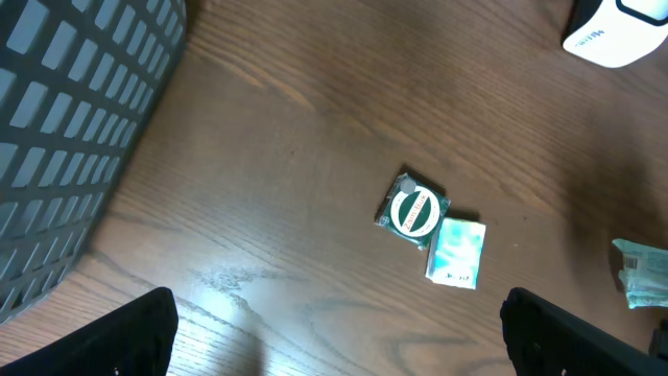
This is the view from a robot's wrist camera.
1. distance from camera to the spot at (399, 182) in metres? Digits only.
0.380
2. distance from camera to the spot at (437, 343) in metres? Digits only.
0.404
3. distance from camera to the spot at (420, 16) in metres? Digits only.
0.406
4. distance from camera to the spot at (373, 245) in metres? Digits only.
0.396
5. distance from camera to the spot at (97, 274) in metres? Digits only.
0.361
